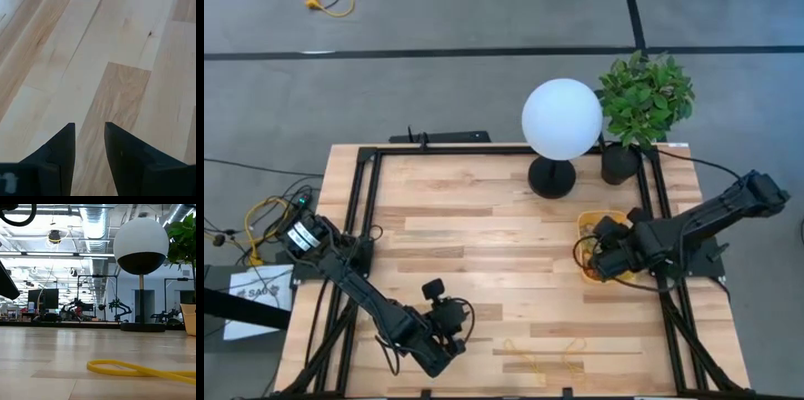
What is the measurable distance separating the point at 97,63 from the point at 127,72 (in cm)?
3.6

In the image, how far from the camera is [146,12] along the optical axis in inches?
8.95

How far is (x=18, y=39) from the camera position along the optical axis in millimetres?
232

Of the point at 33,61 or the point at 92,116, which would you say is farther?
the point at 33,61

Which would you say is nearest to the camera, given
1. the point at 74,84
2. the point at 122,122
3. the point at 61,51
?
the point at 122,122

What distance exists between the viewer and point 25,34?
23.4 centimetres

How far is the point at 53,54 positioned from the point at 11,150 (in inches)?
4.78

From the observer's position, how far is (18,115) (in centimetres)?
18.3

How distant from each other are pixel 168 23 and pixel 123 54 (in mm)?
65

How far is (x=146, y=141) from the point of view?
162mm

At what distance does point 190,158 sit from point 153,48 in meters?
0.12

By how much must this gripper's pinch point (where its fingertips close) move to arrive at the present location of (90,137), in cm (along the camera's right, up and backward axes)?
(-0.4, -1.7, -5.7)

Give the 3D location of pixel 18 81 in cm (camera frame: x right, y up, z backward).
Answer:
(-9.6, 1.9, -20.2)

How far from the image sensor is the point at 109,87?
0.615ft

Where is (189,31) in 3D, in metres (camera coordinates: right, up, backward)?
(0.100, 0.073, -0.208)

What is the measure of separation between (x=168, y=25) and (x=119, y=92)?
103 millimetres

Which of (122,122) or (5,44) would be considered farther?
(5,44)

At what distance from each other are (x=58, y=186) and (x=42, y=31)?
8.87 inches

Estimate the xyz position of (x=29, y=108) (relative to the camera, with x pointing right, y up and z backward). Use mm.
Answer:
(-76, -11, -186)

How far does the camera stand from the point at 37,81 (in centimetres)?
20.0

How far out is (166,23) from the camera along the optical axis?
217mm

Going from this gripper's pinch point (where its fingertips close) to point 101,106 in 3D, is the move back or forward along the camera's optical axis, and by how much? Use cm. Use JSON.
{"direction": "forward", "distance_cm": 6.9}

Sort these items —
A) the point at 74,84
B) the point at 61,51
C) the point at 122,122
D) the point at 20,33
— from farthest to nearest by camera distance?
1. the point at 20,33
2. the point at 61,51
3. the point at 74,84
4. the point at 122,122

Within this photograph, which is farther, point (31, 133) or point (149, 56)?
point (149, 56)

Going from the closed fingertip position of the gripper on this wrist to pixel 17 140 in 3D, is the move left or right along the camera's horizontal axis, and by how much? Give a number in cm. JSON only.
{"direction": "left", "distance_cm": 7.8}

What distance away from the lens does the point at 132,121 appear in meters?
0.17

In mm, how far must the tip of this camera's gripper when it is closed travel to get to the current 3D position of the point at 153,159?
51
